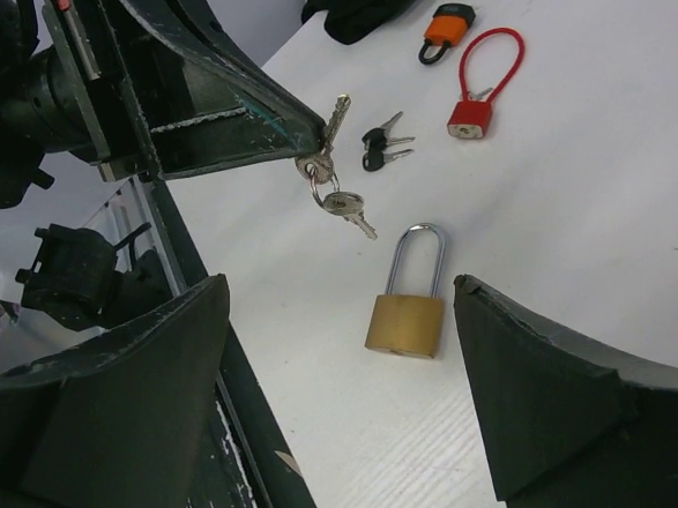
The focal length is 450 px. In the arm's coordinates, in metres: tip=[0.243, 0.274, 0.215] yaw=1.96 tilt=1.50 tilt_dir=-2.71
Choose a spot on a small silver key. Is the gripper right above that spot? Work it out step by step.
Small silver key: at (344, 204)
Spot straight below the gripper: (497, 410)
Gap right in the picture ≈ -0.012 m
Gap up in the picture ≈ 0.055 m
Picture right, in the arm's axes = (cos(yaw), sin(yaw)) = (cos(1.96), sin(1.96)) = (-0.379, 0.925)
Picture up, in the arm's axes = (-sin(yaw), cos(yaw)) = (-0.925, -0.379)
Move = gap right · picture right + gap up · picture up = -0.012 · (-0.379, 0.925) + 0.055 · (-0.925, -0.379) = (-0.046, -0.032) m
New position = tip + move = (0.243, 0.274) + (-0.046, -0.032) = (0.197, 0.242) m
Length of the move = √((-0.046)² + (-0.032)²) = 0.056 m
Lined up (within 0.02 m)? 0.056 ≥ 0.02, so no
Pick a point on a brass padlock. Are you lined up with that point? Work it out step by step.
Brass padlock: at (407, 320)
Spot straight below the gripper: (497, 410)
Gap right in the picture ≈ -0.051 m
Gap up in the picture ≈ 0.068 m
Picture right, in the arm's axes = (cos(yaw), sin(yaw)) = (cos(1.96), sin(1.96)) = (-0.379, 0.925)
Picture up, in the arm's axes = (-sin(yaw), cos(yaw)) = (-0.925, -0.379)
Move = gap right · picture right + gap up · picture up = -0.051 · (-0.379, 0.925) + 0.068 · (-0.925, -0.379) = (-0.044, -0.073) m
New position = tip + move = (0.243, 0.274) + (-0.044, -0.073) = (0.199, 0.201) m
Length of the move = √((-0.044)² + (-0.073)²) = 0.085 m
Lined up (within 0.02 m)? 0.085 ≥ 0.02, so no
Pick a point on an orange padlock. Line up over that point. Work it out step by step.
Orange padlock: at (453, 20)
Spot straight below the gripper: (497, 410)
Gap right in the picture ≈ 0.035 m, after correcting for the viewing angle (in raw pixels, the point is left of the landing spot)
Gap up in the picture ≈ 0.391 m
Picture right, in the arm's axes = (cos(yaw), sin(yaw)) = (cos(1.96), sin(1.96)) = (-0.379, 0.925)
Picture up, in the arm's axes = (-sin(yaw), cos(yaw)) = (-0.925, -0.379)
Move = gap right · picture right + gap up · picture up = 0.035 · (-0.379, 0.925) + 0.391 · (-0.925, -0.379) = (-0.375, -0.116) m
New position = tip + move = (0.243, 0.274) + (-0.375, -0.116) = (-0.132, 0.158) m
Length of the move = √((-0.375)² + (-0.116)²) = 0.393 m
Already lined up (within 0.02 m)? 0.393 ≥ 0.02, so no
